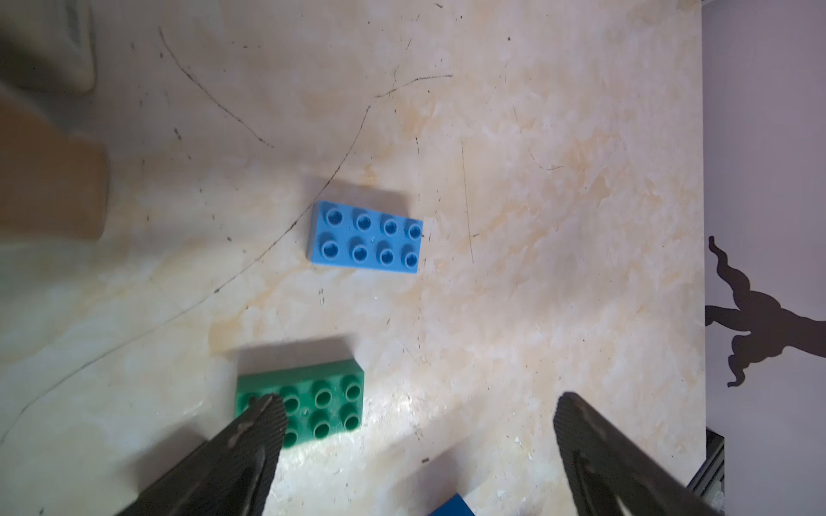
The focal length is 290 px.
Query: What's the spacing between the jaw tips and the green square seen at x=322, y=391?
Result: About 76 mm.
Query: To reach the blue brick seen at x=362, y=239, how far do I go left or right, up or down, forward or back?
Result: Left: 30 mm, then up: 19 mm, then forward: 85 mm.
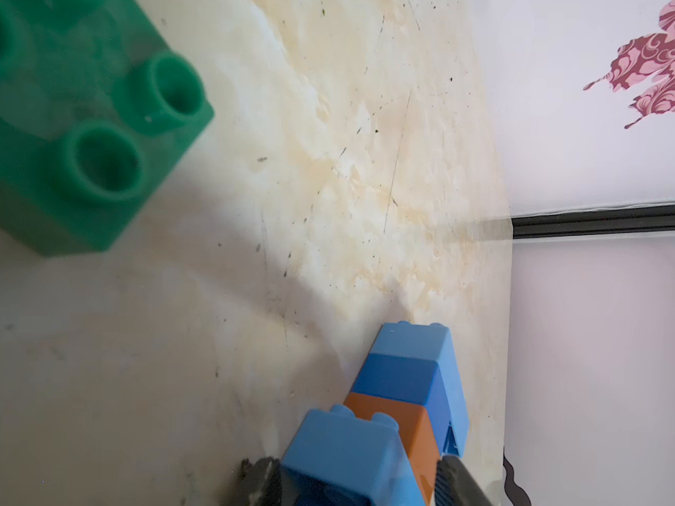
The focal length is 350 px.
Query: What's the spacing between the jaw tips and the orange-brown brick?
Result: About 29 mm.
